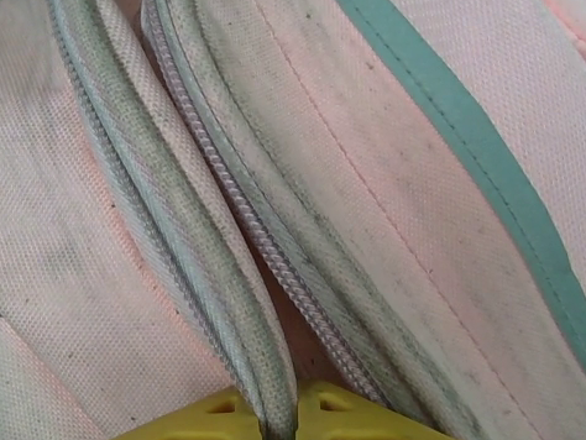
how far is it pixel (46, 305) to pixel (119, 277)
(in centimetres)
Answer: 1.6 cm
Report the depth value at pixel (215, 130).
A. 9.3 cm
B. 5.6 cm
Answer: A
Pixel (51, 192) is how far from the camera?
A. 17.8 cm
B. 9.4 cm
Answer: B
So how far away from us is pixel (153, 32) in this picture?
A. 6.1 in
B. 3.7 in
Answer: B
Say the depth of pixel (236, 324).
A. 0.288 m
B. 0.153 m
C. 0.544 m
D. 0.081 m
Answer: D
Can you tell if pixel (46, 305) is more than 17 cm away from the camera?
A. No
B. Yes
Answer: A
